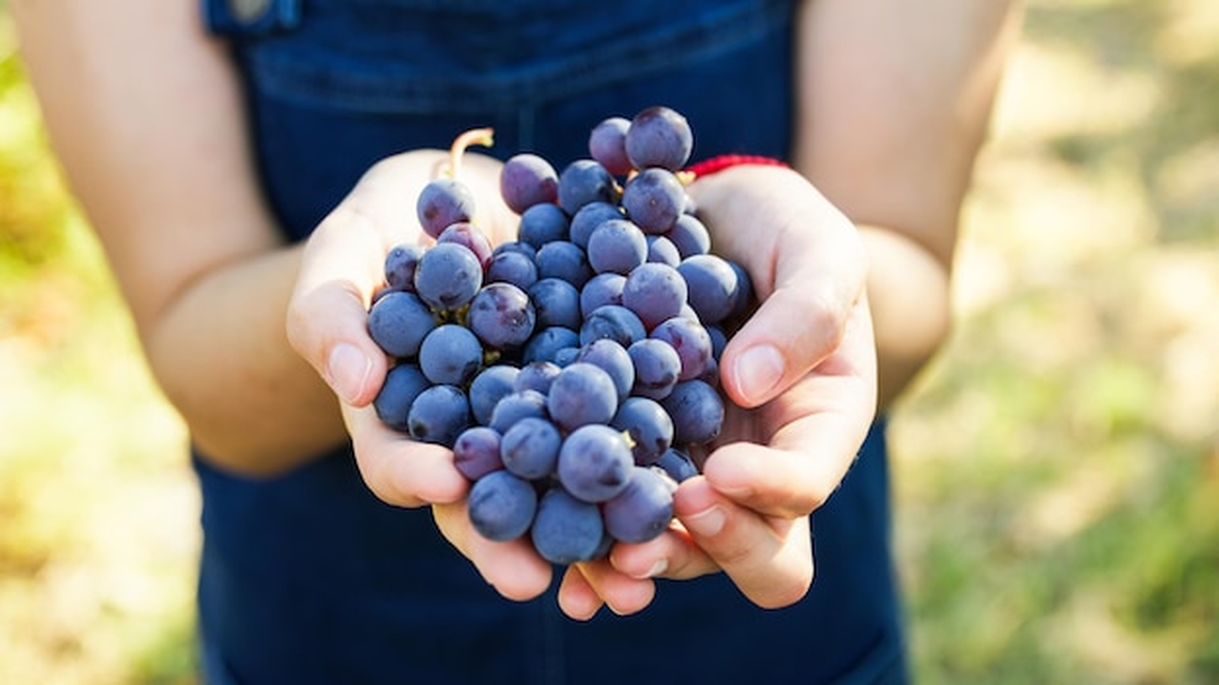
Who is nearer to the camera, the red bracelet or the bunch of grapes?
bunch of grapes
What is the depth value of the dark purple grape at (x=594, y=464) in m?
0.501
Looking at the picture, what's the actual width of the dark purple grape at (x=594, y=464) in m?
0.019
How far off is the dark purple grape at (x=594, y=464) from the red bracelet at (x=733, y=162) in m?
0.177
